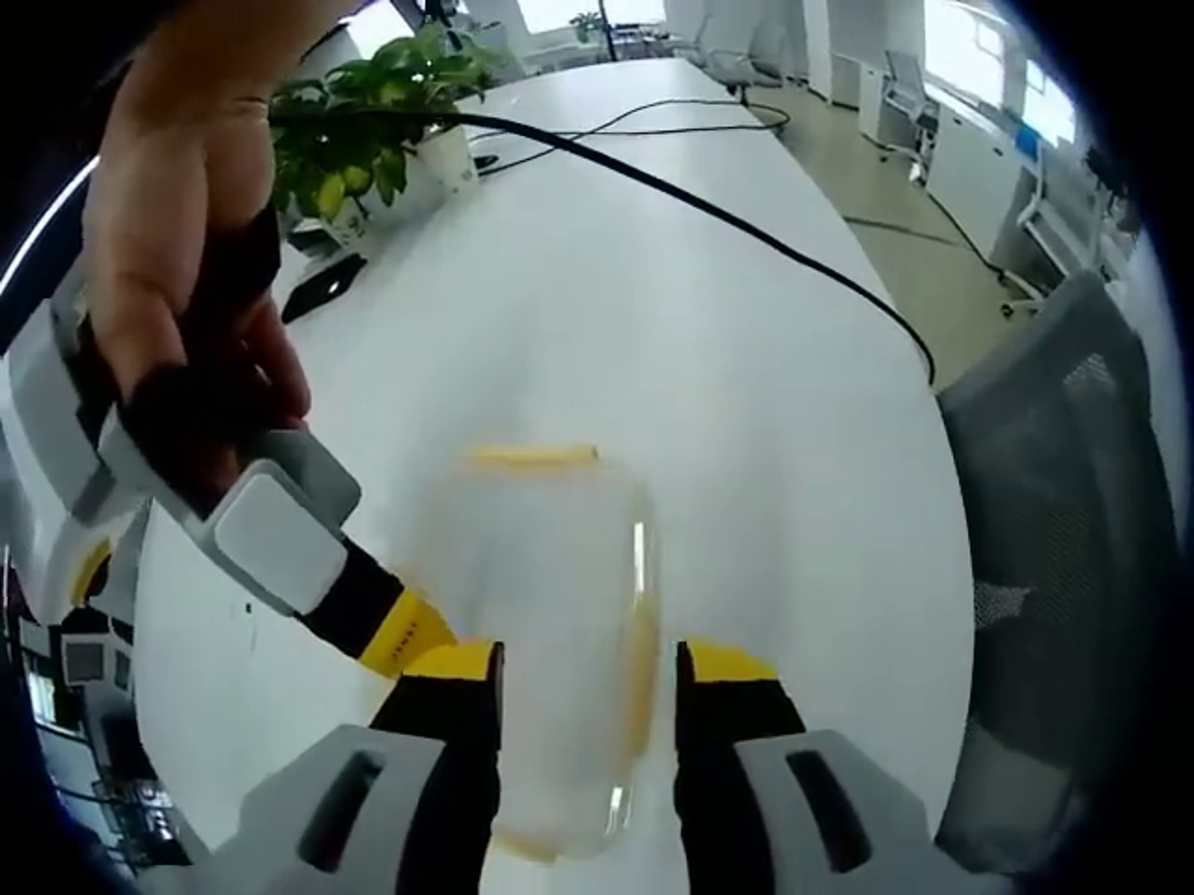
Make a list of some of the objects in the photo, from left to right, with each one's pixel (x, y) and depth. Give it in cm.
- black smartphone: [329, 284]; 44.3 cm
- clear plastic container: [545, 554]; 22.2 cm

